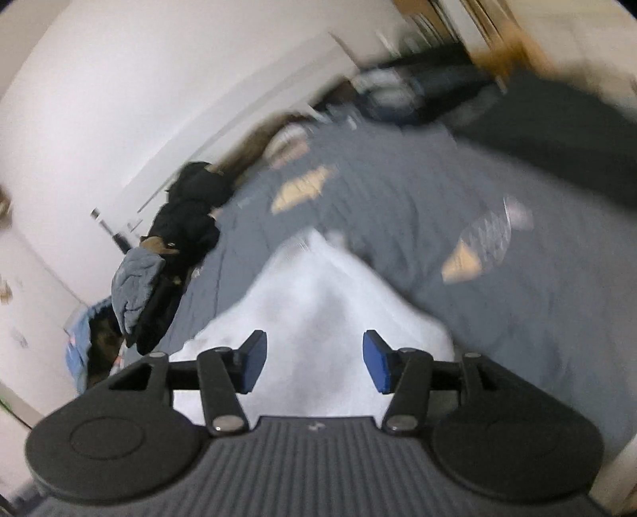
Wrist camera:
In this photo, of pixel [344, 53] and pixel [524, 78], the more distant one is pixel [344, 53].
In the real scene, pixel [524, 78] and pixel [179, 203] are separated by 158 centimetres, point to point.
Between pixel [221, 443] and pixel [179, 203], the one that comes first in depth is pixel [221, 443].
Pixel [541, 290] is at a depth of 22 centimetres.
The z-distance from the camera to pixel [68, 191] is 159 centimetres.
From where the picture was taken, pixel [337, 156] is about 86 centimetres away.
The real-world distance between pixel [221, 443] and pixel [541, 290] is approximately 28 centimetres.
Taking depth into account, pixel [344, 53] and pixel [68, 191] are 219 centimetres apart.
